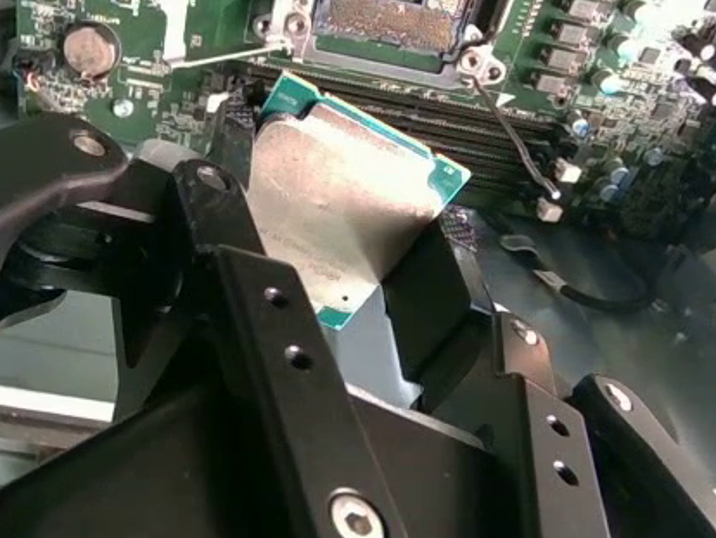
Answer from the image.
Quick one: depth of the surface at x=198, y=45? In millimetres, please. Around 263 mm.
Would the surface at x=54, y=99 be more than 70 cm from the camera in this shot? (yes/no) no
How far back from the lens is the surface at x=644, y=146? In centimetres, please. Somewhere near 30.5 cm.
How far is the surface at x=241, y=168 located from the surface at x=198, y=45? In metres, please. Approximately 0.156 m.
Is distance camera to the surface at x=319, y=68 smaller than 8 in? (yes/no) no
